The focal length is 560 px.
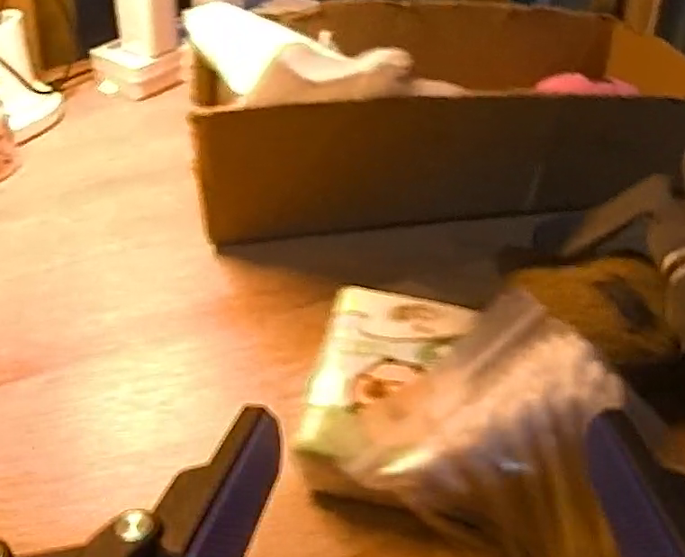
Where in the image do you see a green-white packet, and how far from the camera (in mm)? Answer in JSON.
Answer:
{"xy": [380, 354], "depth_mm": 161}

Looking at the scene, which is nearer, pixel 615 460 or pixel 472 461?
pixel 615 460

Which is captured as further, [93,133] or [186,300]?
[93,133]

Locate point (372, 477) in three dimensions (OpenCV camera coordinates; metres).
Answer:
(0.006, 0.045, 0.120)

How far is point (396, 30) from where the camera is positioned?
0.294 m

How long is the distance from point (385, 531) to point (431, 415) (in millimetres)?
41

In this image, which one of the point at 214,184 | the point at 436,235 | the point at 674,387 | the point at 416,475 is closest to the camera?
the point at 416,475

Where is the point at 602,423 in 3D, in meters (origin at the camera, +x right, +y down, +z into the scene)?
(0.052, 0.030, 0.101)

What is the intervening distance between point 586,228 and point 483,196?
52 mm

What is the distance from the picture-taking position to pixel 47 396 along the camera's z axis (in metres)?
0.177

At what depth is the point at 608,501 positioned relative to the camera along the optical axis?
0.308 feet

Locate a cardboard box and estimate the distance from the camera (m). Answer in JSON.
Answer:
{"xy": [433, 166], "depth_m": 0.218}

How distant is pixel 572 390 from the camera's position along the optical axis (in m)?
0.130

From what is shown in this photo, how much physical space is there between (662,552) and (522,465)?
2.04 inches

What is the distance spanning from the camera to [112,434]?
0.167 meters

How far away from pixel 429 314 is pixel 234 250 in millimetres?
100

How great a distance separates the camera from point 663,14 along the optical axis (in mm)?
357

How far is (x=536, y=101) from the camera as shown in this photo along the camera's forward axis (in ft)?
0.644

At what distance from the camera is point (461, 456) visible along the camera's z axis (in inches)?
4.68
